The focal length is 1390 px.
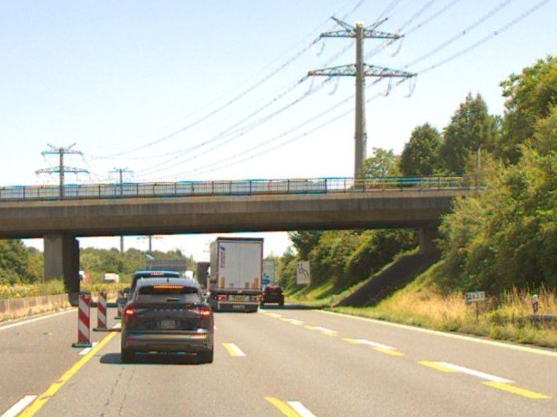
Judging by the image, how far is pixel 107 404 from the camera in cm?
1765

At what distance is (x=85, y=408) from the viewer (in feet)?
55.1

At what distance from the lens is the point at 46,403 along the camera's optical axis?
1737cm

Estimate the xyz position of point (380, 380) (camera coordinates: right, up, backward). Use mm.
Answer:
(1642, -2657, -22521)

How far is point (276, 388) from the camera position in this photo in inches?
820

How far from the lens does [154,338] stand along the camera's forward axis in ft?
85.3

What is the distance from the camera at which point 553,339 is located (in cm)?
3743

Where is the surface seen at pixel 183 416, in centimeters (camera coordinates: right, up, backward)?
(-109, -228, -1588)

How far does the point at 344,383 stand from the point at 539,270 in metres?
34.6

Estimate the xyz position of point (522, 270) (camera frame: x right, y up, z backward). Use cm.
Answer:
(967, -236, -5611)

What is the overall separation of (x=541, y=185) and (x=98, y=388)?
122ft

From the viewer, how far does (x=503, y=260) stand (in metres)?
54.5

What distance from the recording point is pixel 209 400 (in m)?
18.1

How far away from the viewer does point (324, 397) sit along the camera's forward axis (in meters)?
18.9
